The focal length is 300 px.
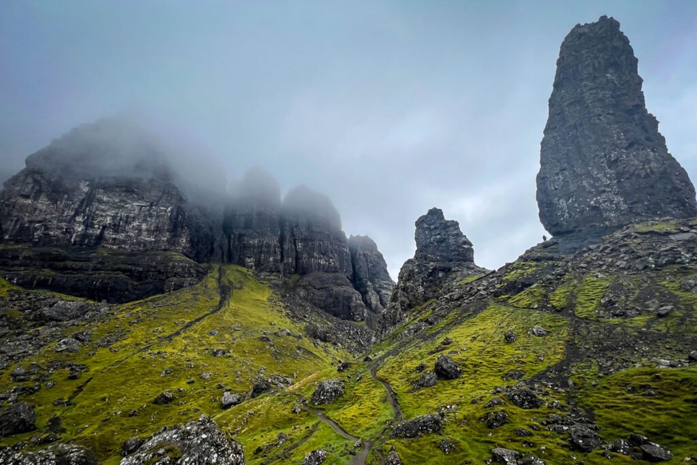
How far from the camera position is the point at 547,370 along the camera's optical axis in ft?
192

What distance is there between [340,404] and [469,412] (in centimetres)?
3171

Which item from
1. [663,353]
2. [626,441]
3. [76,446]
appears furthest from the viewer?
[663,353]

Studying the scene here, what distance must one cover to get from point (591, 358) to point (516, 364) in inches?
513

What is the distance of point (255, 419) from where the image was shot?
7162 centimetres

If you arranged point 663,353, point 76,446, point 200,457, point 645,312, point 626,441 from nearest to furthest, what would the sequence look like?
1. point 200,457
2. point 626,441
3. point 76,446
4. point 663,353
5. point 645,312

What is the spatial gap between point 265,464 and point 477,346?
5468cm

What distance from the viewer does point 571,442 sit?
37.6 meters

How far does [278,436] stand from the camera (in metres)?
57.3

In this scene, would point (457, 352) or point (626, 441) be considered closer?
point (626, 441)

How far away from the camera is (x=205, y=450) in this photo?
2964 centimetres

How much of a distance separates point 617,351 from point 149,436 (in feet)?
329

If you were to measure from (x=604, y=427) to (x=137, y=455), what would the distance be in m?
55.7

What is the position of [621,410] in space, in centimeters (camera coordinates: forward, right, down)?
(4228, 3818, 2488)

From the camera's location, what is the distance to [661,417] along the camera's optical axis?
3834cm

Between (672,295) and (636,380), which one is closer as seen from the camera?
(636,380)

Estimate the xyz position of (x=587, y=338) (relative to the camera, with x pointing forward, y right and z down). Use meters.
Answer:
(66.06, 52.36, 23.09)

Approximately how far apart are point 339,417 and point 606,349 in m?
54.5

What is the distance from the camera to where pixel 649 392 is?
4359 cm

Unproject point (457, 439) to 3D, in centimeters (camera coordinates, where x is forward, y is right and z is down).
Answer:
(4181, 1504, 2866)

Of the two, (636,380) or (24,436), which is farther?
(24,436)

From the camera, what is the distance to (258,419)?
71.0m

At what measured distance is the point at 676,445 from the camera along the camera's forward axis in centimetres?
3350
